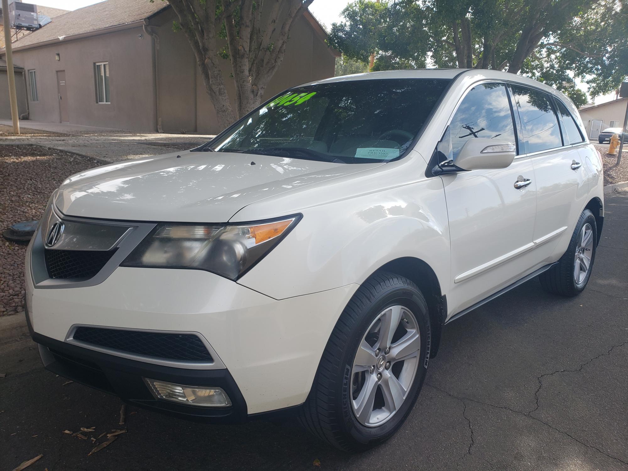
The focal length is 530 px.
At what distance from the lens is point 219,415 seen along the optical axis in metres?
2.05

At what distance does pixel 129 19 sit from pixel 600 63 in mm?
15893

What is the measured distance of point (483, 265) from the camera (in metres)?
3.20

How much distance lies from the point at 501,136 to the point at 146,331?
8.72 feet

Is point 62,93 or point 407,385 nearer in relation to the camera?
point 407,385

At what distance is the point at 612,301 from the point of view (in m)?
4.80

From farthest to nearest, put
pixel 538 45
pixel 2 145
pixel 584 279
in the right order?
pixel 538 45 > pixel 2 145 > pixel 584 279

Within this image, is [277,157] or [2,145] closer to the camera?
[277,157]

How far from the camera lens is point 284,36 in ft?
31.6

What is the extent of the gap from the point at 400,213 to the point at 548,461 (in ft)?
4.54

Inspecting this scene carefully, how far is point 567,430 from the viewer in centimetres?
281

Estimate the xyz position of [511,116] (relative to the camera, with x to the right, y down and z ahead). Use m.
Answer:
(1.38, -0.83, 3.70)

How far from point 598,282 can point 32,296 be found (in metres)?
5.15

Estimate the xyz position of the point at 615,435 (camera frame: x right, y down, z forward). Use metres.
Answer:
(1.57, 1.05, 2.76)

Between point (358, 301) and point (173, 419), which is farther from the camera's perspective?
point (173, 419)

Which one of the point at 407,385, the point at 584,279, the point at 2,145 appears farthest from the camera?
the point at 2,145

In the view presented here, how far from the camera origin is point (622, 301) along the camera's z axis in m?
4.80

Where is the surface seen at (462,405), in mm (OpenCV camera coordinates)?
(852, 974, 3027)

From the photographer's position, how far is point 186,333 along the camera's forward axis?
6.31 feet

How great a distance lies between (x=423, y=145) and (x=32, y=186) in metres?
5.91

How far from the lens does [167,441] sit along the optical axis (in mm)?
2617

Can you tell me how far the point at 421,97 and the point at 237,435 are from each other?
219 centimetres

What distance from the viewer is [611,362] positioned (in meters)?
3.61
